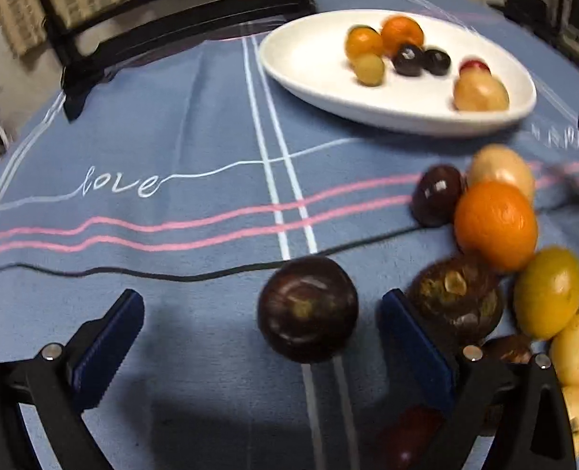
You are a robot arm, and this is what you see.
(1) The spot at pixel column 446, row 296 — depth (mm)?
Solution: That's 102 mm.
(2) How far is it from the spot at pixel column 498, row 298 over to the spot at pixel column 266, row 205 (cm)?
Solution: Around 13 cm, point to point.
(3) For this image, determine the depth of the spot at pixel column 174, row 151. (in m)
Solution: The spot at pixel column 174, row 151 sits about 0.19 m away.
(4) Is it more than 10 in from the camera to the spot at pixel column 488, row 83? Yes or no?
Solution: no
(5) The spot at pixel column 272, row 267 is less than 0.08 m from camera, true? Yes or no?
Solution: no
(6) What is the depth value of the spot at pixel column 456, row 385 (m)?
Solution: Estimated at 0.06 m.
